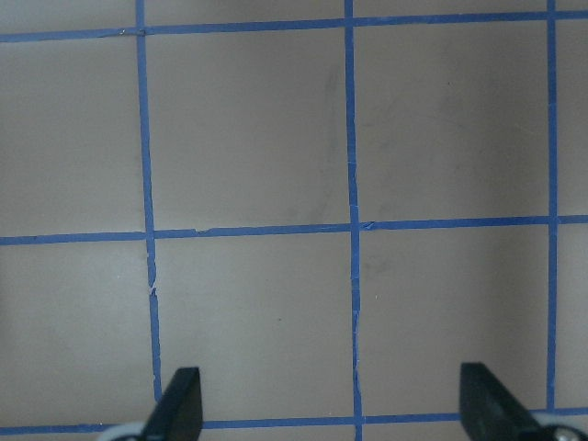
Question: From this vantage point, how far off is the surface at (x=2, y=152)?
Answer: 502mm

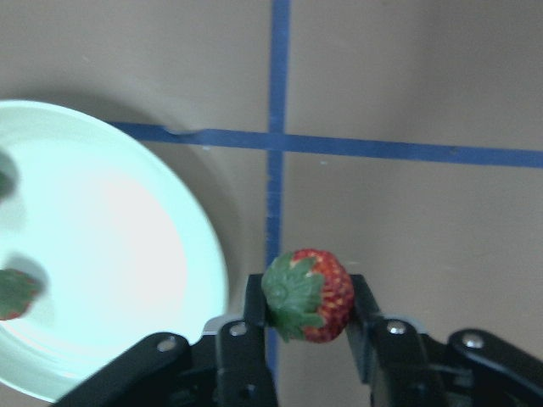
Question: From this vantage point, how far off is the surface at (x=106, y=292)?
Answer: 260mm

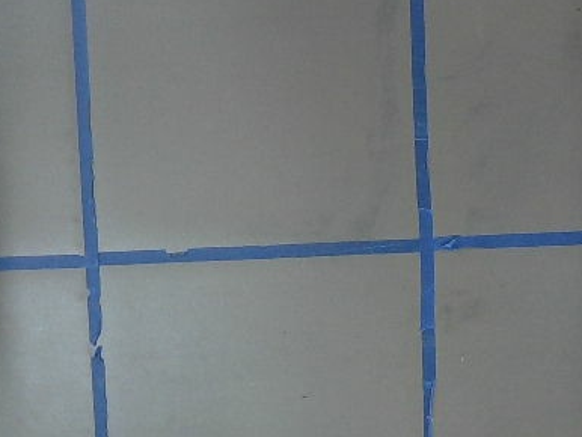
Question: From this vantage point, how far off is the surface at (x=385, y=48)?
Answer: 500mm

